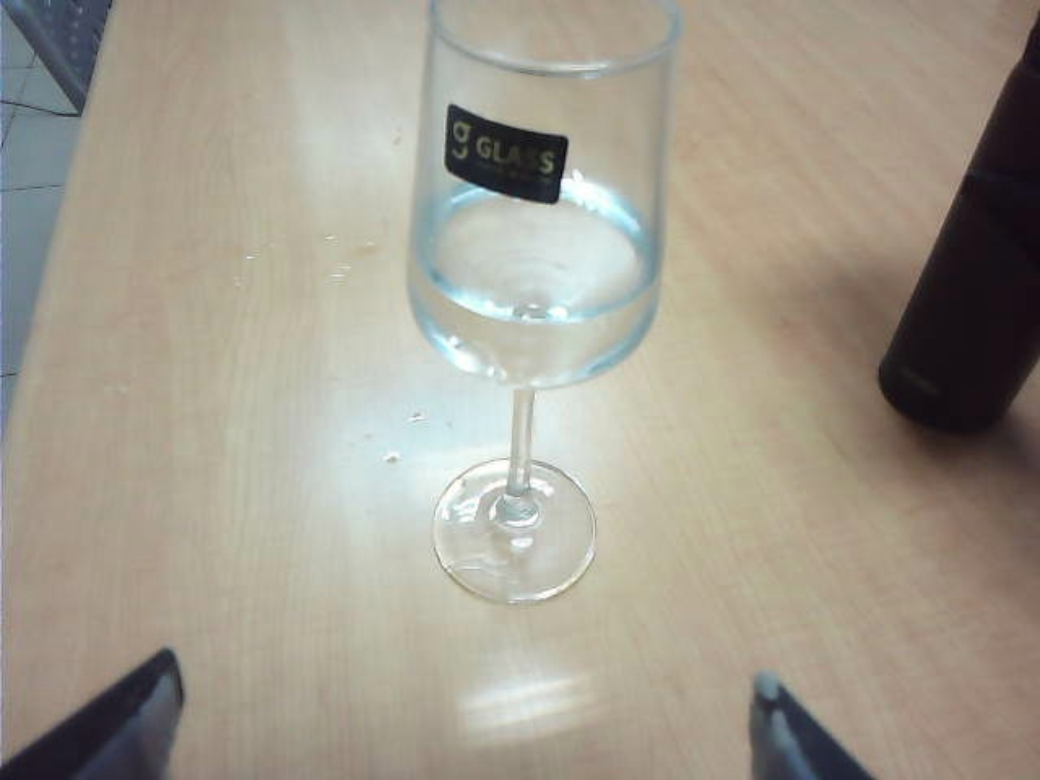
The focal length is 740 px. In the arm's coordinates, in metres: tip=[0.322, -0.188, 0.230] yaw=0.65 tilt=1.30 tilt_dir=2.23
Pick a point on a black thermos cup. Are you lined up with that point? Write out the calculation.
Black thermos cup: pixel (962, 353)
Going straight down, the gripper lands: below the image
Gap right in the image ≈ 0.206 m
Gap up in the image ≈ 0.225 m
Image right, in the arm's axes = (cos(yaw), sin(yaw)) = (cos(0.65), sin(0.65)) = (0.796, 0.605)
Image up, in the arm's axes = (-sin(yaw), cos(yaw)) = (-0.605, 0.796)
Move = gap right * image right + gap up * image up = 0.206 * (0.796, 0.605) + 0.225 * (-0.605, 0.796) = (0.028, 0.304) m
Goal = tip + move = (0.322, -0.188) + (0.028, 0.304) = (0.350, 0.116) m
Distance to move = sqrt(0.028^2 + 0.304^2) = 0.305 m
Lined up (within 0.02 m)? 0.305 >= 0.02, so no
